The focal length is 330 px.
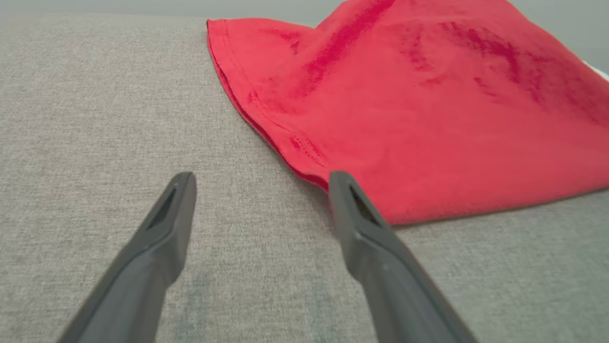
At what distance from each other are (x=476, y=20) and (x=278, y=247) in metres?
0.266

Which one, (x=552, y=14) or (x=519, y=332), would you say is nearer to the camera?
(x=519, y=332)

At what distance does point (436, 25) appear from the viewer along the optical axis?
0.967 feet

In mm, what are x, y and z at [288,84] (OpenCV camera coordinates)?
(-11, -59, 224)

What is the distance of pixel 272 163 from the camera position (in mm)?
184

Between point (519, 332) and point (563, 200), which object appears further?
point (563, 200)

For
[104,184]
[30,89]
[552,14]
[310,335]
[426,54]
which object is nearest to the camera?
[310,335]

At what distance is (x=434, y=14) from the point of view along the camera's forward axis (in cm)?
30.9

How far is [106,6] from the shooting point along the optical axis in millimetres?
557

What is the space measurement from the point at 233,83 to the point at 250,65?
30 millimetres

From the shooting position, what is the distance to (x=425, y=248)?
0.540 feet

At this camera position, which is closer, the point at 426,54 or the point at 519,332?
the point at 519,332

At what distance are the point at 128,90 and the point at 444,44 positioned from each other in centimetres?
25.2

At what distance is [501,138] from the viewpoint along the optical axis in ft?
0.759

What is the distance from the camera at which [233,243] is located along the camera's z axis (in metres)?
0.147

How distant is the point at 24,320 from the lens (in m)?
0.112

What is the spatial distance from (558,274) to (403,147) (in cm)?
9.6

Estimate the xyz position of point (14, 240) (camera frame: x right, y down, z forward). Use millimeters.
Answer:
(-123, 30, 129)

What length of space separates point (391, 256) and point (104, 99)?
20.4cm

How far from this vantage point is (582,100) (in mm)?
269

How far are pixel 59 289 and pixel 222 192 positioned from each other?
0.078 metres

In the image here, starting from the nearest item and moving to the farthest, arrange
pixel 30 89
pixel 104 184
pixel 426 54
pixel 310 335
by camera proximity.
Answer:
pixel 310 335 < pixel 104 184 < pixel 30 89 < pixel 426 54

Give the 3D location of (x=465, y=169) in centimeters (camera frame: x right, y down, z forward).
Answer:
(9.2, -0.1, 20.1)
